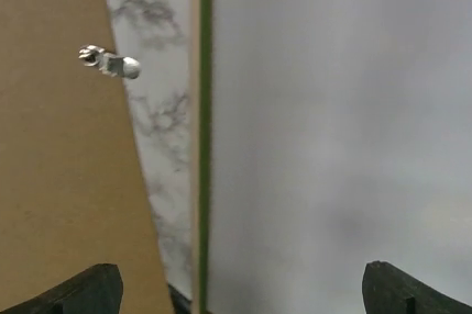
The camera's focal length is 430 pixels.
How far must the fingertips go to be at the small metal clip at pixel <94, 56>? Roughly is fine.
Answer:
~10 centimetres
In order to align with the plain brown backing board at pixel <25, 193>, should the arm translate left or right?
Answer:
Left
Give me the depth of the plain brown backing board. Roughly is fine.
Answer:
~19 centimetres
